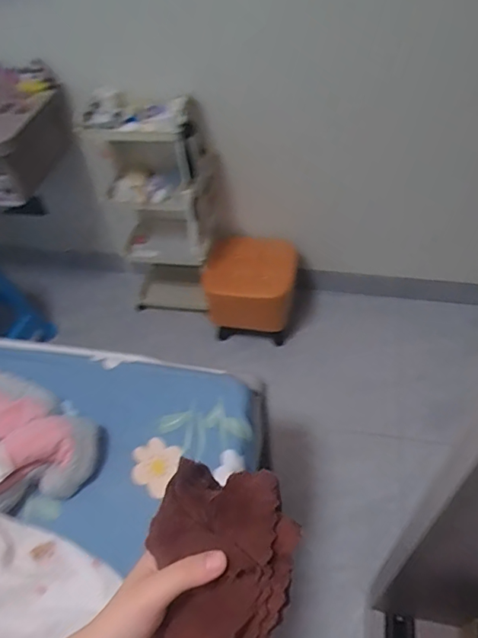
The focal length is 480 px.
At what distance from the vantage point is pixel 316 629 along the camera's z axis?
1250mm

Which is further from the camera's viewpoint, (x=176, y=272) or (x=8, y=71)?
(x=176, y=272)

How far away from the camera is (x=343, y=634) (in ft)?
4.01

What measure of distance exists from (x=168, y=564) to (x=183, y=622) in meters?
0.04

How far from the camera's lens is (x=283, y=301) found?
1.68 meters

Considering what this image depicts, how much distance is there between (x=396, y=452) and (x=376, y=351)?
50.8 cm

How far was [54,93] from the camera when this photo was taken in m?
1.38

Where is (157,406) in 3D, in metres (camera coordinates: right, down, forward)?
(-0.173, 0.187, 1.022)

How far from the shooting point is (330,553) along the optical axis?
130.3cm

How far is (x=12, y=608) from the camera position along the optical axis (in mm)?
746

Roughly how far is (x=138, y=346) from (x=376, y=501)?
1.01 metres

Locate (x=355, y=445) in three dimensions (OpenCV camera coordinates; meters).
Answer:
(0.346, 0.376, 1.424)

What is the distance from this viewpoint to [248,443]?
950 mm

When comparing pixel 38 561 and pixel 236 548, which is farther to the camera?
pixel 38 561

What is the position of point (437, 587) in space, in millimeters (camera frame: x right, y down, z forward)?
(431, 583, 1043)

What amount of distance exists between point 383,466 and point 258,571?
116.0cm

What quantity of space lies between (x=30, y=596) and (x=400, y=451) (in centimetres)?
97.7

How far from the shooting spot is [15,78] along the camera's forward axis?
1.42m

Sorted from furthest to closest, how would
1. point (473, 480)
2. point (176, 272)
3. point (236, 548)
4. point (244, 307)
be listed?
1. point (176, 272)
2. point (244, 307)
3. point (473, 480)
4. point (236, 548)

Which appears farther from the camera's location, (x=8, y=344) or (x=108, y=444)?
(x=8, y=344)

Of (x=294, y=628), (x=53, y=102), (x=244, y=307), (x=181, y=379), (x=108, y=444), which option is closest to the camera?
(x=108, y=444)

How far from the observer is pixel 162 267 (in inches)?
74.10

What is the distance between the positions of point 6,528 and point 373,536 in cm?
91.9
